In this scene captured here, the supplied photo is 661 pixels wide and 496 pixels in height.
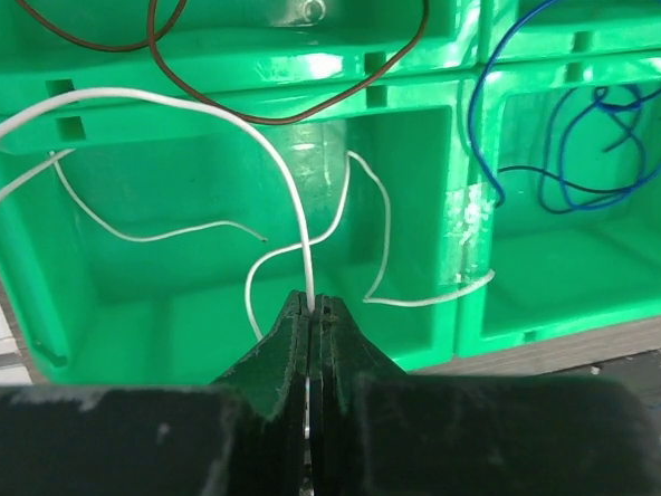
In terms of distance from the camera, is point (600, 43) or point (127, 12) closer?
point (600, 43)

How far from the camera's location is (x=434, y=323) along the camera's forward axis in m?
0.198

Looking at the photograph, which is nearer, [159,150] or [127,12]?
[127,12]

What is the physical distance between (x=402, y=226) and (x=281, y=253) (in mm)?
72

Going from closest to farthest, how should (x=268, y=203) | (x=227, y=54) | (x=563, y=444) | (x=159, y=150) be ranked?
(x=563, y=444), (x=227, y=54), (x=159, y=150), (x=268, y=203)

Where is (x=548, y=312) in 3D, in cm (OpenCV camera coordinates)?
(9.9, 2.9, 21.9)

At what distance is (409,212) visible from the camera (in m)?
0.202

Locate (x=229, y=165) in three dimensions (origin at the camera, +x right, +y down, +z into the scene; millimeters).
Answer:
(-48, -39, 230)

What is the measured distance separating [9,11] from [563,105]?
0.836 feet

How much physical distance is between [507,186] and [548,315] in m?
0.080

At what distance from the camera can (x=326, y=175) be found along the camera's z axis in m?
0.243

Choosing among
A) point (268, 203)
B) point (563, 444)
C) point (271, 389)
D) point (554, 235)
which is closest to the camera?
point (563, 444)

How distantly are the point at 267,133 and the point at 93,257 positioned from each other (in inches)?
4.07

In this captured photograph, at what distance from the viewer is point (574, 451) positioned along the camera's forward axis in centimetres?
3.1

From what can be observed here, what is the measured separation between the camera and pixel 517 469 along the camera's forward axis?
0.101ft

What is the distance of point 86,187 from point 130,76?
0.106 metres

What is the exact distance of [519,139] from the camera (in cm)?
25.6

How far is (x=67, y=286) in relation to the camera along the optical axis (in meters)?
0.207

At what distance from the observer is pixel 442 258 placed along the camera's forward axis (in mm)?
184

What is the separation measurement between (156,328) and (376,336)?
4.04 inches

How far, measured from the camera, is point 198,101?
0.135 meters

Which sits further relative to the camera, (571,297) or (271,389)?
(571,297)

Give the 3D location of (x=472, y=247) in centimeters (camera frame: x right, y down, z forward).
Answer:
(5.4, 0.0, 18.4)
